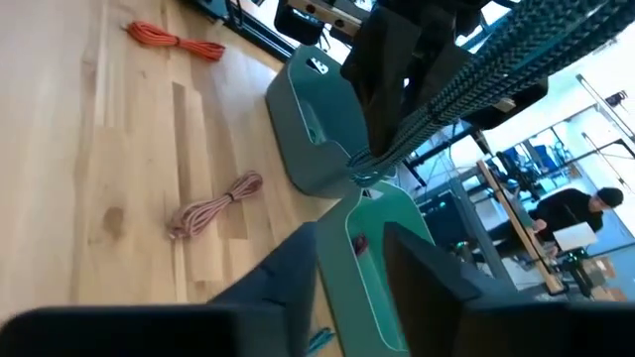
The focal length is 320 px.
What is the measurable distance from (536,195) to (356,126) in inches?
134.34

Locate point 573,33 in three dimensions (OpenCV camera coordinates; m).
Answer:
(0.073, -0.043, 0.093)

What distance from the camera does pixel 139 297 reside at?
0.275 m

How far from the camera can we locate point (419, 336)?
7.7 cm

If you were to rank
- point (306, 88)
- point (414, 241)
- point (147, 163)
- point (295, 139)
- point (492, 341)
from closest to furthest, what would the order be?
point (492, 341) < point (414, 241) < point (147, 163) < point (295, 139) < point (306, 88)

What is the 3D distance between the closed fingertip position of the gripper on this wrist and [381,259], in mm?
500

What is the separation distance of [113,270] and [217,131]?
238 millimetres

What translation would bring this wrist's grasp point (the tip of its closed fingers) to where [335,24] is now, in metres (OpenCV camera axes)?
(-0.003, -0.113, 0.086)

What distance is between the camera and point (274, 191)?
485mm

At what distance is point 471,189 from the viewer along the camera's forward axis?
11.207 ft

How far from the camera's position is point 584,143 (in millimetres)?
3958

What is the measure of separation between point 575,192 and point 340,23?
3336mm

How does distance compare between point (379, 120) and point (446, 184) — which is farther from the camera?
point (446, 184)

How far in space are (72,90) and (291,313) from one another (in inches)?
14.90

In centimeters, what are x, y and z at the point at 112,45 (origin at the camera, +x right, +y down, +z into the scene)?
(-26.0, -16.4, 39.0)

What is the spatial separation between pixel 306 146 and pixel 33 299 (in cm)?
35.3

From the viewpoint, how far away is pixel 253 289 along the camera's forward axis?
0.203ft

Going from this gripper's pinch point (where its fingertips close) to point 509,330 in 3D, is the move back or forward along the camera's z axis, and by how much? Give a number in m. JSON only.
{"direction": "back", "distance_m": 0.063}

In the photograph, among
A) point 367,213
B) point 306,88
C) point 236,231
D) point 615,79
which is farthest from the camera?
point 615,79

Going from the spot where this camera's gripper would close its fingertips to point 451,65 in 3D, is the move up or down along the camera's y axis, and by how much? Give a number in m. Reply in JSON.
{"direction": "up", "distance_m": 0.081}

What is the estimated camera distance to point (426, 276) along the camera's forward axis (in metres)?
0.072

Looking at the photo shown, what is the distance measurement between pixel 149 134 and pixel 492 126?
0.350 m

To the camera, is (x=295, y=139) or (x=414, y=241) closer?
(x=414, y=241)

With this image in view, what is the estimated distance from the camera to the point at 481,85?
0.118 meters

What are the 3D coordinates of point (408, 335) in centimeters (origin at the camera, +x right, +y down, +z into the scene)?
(2.2, 4.1, 8.4)

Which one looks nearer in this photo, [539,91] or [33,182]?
[539,91]

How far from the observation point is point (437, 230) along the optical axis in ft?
9.502
